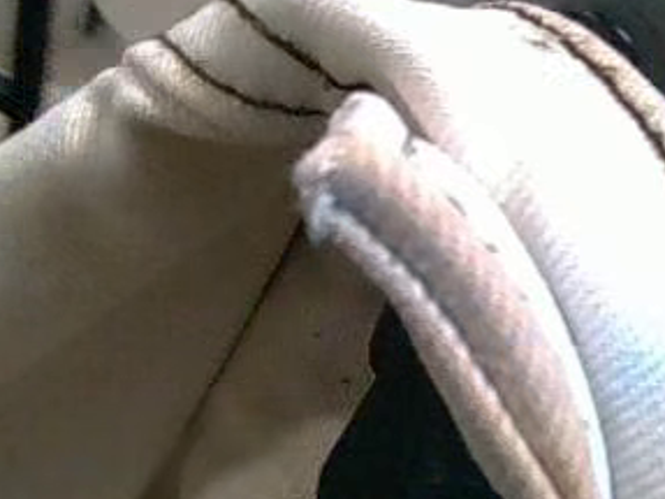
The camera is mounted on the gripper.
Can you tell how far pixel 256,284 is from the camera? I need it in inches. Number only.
3.6
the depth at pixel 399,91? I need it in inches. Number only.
2.4
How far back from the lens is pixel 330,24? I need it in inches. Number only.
2.6
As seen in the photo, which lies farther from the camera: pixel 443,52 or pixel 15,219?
pixel 15,219
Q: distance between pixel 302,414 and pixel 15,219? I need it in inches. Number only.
1.4
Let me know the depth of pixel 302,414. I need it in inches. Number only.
4.1
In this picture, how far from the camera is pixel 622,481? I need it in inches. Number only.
2.2
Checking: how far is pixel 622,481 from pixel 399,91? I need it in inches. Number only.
1.1
